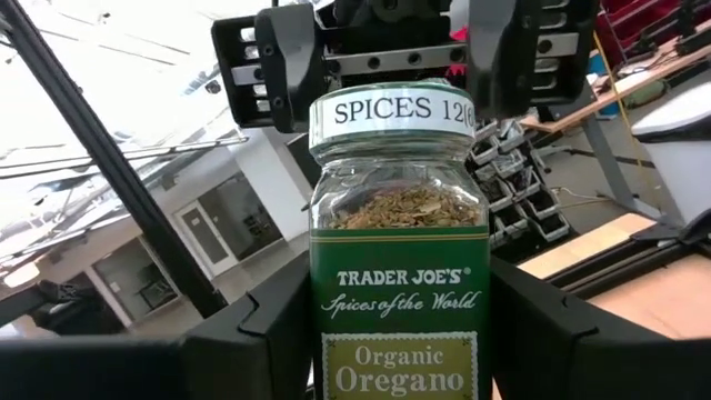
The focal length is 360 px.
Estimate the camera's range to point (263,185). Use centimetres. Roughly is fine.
about 516 centimetres
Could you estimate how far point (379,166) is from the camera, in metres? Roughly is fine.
about 0.08 metres
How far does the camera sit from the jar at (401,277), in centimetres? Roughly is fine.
about 8 centimetres
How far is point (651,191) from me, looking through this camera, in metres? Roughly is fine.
about 2.19 metres
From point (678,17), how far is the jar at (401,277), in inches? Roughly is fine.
about 112 inches
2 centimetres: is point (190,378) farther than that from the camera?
yes
